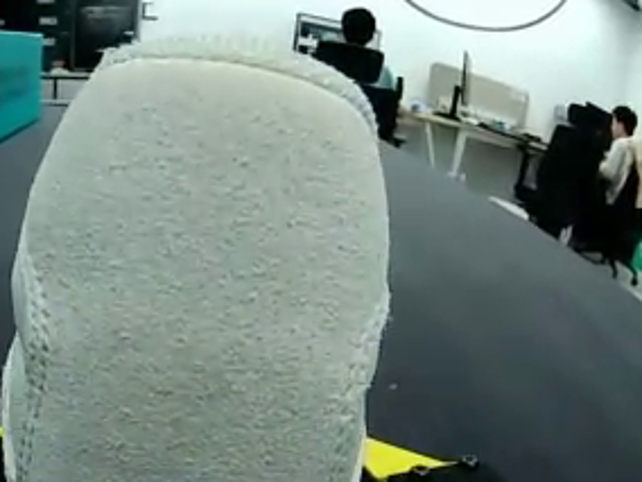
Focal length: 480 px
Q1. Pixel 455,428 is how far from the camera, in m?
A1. 0.18

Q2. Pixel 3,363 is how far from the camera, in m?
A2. 0.15

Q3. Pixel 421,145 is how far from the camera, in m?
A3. 3.20

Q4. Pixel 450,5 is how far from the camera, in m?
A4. 3.24

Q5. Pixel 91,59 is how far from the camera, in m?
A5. 2.33

